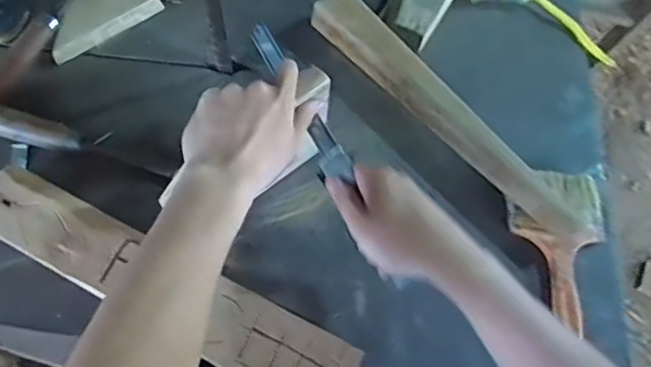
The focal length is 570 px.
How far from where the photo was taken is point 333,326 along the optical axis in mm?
568

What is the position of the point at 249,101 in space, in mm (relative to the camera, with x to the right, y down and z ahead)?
(-62, -66, 448)

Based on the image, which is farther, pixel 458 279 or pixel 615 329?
pixel 615 329

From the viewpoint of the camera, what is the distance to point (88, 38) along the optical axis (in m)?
0.634

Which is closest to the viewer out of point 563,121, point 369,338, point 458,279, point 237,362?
point 458,279

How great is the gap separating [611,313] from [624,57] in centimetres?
135.0

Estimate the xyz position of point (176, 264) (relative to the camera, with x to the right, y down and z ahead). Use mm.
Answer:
(-90, 48, 335)

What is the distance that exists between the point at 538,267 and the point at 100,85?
501 mm

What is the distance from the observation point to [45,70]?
0.608 m

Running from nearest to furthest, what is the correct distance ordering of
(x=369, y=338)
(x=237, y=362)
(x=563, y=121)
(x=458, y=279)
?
(x=458, y=279)
(x=237, y=362)
(x=369, y=338)
(x=563, y=121)

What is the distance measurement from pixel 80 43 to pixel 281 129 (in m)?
0.331

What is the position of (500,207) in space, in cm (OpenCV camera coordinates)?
(17.6, 2.4, 62.5)

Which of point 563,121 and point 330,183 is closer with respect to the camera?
point 330,183

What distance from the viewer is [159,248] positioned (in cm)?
33.2

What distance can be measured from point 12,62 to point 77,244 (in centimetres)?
25.7

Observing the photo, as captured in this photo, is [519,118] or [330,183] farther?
[519,118]

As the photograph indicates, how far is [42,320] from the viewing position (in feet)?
1.680

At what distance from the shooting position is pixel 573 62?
2.346 feet

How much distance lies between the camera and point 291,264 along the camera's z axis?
58.2cm

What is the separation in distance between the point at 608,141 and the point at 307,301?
1.282 meters

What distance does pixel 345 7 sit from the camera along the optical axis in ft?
2.149

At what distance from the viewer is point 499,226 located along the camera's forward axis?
0.619 meters

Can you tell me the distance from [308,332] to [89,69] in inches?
15.08
